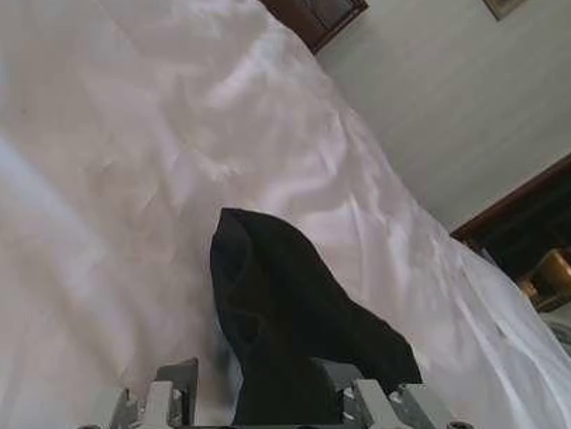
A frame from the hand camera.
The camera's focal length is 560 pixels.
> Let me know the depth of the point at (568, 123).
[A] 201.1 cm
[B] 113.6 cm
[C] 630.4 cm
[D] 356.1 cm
D
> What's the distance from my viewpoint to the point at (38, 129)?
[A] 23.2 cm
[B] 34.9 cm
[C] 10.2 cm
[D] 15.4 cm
A
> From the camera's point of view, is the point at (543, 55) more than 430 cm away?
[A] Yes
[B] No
B
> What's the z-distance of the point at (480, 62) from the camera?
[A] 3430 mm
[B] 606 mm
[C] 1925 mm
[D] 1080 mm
A
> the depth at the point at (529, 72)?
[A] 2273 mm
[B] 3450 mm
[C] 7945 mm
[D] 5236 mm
B
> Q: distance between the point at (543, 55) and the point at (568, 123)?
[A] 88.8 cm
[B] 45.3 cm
B
